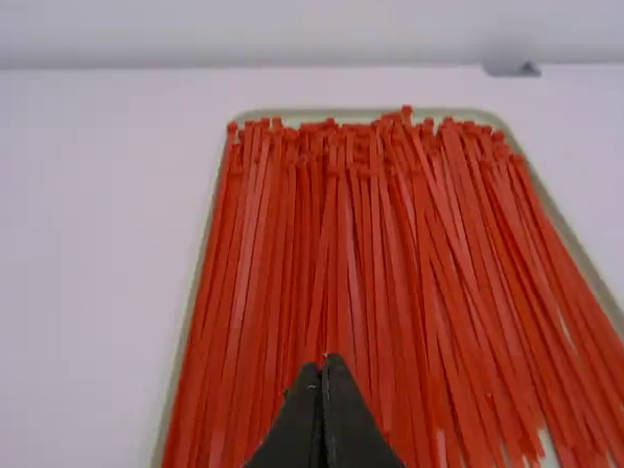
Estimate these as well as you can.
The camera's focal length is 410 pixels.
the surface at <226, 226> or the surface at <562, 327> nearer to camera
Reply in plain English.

Of the surface at <226, 226> and the surface at <562, 327>, the camera is closer to the surface at <562, 327>.

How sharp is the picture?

The picture is rather soft and blurry, with little fine detail.

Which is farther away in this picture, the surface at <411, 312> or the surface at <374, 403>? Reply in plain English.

Depth comparison of the surface at <411, 312> and the surface at <374, 403>: the farther is the surface at <411, 312>.

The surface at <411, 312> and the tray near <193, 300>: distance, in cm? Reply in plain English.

The distance of the surface at <411, 312> from the tray near <193, 300> is about 13.3 centimeters.

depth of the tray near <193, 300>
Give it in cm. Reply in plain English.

The photo places the tray near <193, 300> at a depth of 25.5 centimeters.

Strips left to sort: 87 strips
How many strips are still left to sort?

87 strips

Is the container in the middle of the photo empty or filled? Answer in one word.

Filled

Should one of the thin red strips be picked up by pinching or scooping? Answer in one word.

Pinching

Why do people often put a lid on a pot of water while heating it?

A lid keeps the heat in, so the water boils sooner.

